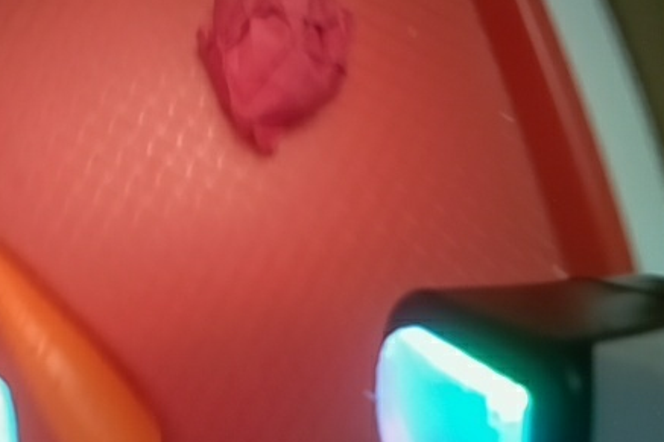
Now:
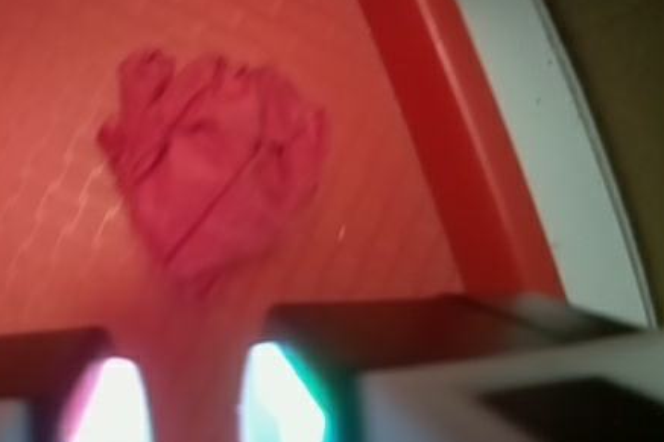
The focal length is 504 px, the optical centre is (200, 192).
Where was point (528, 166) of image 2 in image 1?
[547, 3]
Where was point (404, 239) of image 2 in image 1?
[458, 36]
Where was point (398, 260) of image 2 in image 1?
[454, 50]
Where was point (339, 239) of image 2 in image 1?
[413, 33]
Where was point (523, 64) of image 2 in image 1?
out of view
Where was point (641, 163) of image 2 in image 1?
[629, 1]
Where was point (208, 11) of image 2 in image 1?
out of view
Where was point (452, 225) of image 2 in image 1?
[491, 27]
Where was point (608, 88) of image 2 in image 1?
out of view
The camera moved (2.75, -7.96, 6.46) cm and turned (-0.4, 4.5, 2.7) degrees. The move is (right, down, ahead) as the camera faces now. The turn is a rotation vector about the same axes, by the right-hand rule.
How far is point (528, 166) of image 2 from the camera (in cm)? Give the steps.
Match in image 1: (547, 3)
Lens distortion: too large to triangulate
Estimated depth ≈ 14.7 cm
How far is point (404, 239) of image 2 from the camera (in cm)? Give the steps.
Match in image 1: (458, 36)
Lens distortion: too large to triangulate
Estimated depth ≈ 13.5 cm
